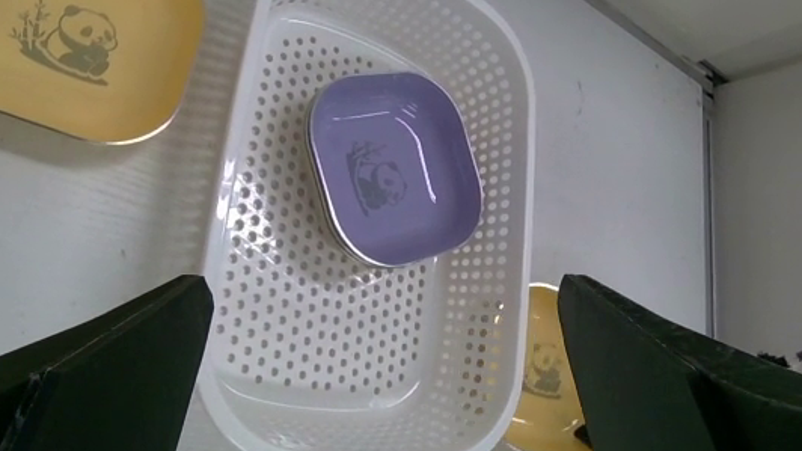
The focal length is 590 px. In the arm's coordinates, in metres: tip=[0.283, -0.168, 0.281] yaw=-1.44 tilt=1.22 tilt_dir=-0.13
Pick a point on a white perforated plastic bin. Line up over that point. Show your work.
White perforated plastic bin: at (345, 368)
Where the gripper would land: (145, 335)
Error right in the picture: about 0.141 m
Error up in the picture: about -0.021 m
Picture right, in the arm's axes = (cos(yaw), sin(yaw)) = (cos(-1.44), sin(-1.44)) = (0.130, -0.991)
Picture up, in the arm's axes = (-sin(yaw), cos(yaw)) = (0.991, 0.130)
Move = error right * picture right + error up * picture up = 0.141 * (0.130, -0.991) + (-0.021) * (0.991, 0.130) = (-0.002, -0.142) m
Target = tip + move = (0.283, -0.168) + (-0.002, -0.142) = (0.281, -0.310) m
Length of the move = sqrt((-0.002)^2 + (-0.142)^2) = 0.142 m
Lined up before moving (within 0.02 m)? 0.142 >= 0.02, so no
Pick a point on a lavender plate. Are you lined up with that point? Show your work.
Lavender plate: at (398, 180)
Where the gripper would land: (145, 335)
Error right in the picture: about 0.174 m
Error up in the picture: about 0.124 m
Picture right, in the arm's axes = (cos(yaw), sin(yaw)) = (cos(-1.44), sin(-1.44)) = (0.130, -0.991)
Picture up, in the arm's axes = (-sin(yaw), cos(yaw)) = (0.991, 0.130)
Move = error right * picture right + error up * picture up = 0.174 * (0.130, -0.991) + 0.124 * (0.991, 0.130) = (0.146, -0.156) m
Target = tip + move = (0.283, -0.168) + (0.146, -0.156) = (0.429, -0.324) m
Length of the move = sqrt(0.146^2 + (-0.156)^2) = 0.214 m
Lined up (within 0.02 m)? 0.214 >= 0.02, so no
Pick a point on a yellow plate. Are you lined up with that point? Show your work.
Yellow plate: at (61, 21)
Where the gripper would land: (145, 335)
Error right in the picture: about -0.070 m
Error up in the picture: about 0.189 m
Picture right, in the arm's axes = (cos(yaw), sin(yaw)) = (cos(-1.44), sin(-1.44)) = (0.130, -0.991)
Picture up, in the arm's axes = (-sin(yaw), cos(yaw)) = (0.991, 0.130)
Move = error right * picture right + error up * picture up = -0.070 * (0.130, -0.991) + 0.189 * (0.991, 0.130) = (0.178, 0.094) m
Target = tip + move = (0.283, -0.168) + (0.178, 0.094) = (0.461, -0.074) m
Length of the move = sqrt(0.178^2 + 0.094^2) = 0.201 m
Lined up (within 0.02 m)? 0.201 >= 0.02, so no
